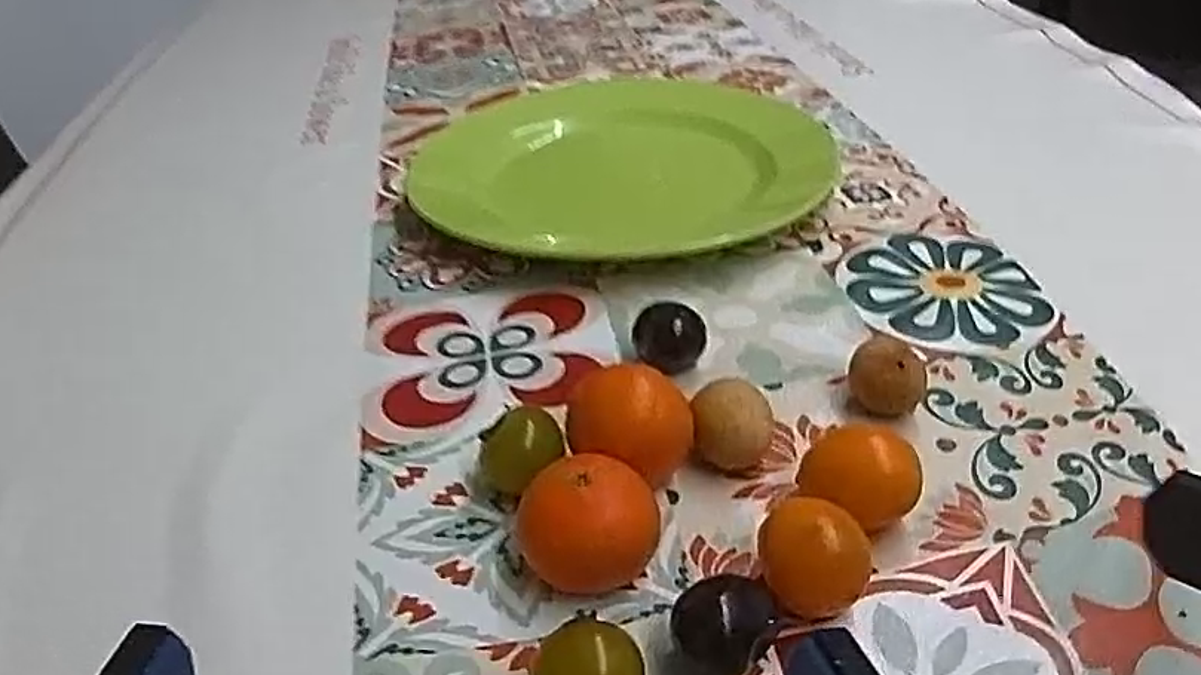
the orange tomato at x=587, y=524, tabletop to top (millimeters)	32
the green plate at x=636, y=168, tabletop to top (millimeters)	18
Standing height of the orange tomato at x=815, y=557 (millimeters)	26
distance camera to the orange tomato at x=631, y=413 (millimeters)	267
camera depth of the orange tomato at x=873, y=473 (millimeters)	245
